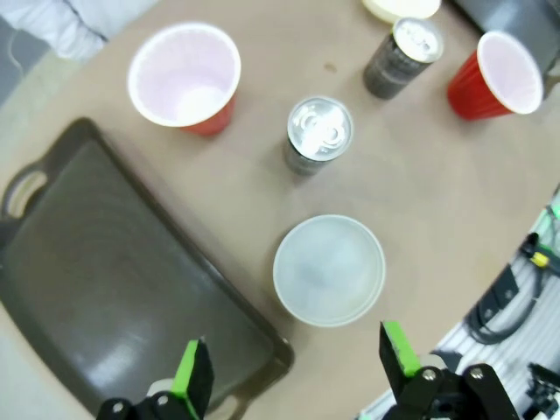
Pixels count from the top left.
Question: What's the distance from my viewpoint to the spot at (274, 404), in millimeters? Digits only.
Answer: 348

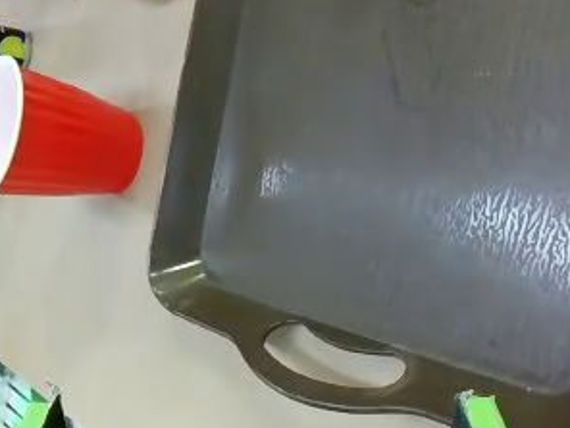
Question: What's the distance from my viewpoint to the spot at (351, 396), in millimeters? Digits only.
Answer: 303

